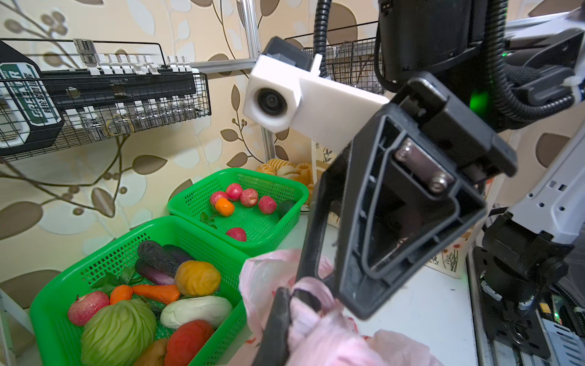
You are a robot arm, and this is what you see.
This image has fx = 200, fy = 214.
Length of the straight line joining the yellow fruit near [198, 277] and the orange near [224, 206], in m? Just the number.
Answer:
0.26
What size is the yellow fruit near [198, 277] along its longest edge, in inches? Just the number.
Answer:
3
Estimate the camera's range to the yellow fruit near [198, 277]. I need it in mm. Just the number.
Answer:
393
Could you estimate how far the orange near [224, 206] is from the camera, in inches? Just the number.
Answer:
25
